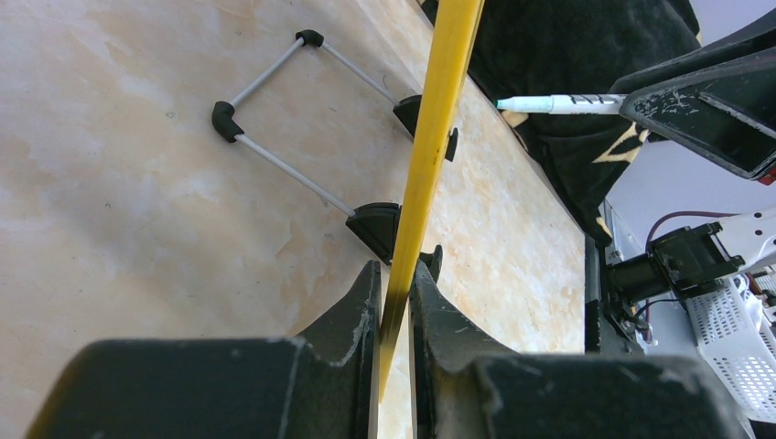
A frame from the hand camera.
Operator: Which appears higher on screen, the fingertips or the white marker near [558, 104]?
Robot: The white marker near [558, 104].
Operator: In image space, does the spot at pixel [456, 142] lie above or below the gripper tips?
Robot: Above.
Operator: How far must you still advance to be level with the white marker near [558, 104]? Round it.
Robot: 10 centimetres.
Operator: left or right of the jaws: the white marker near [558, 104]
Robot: Right.
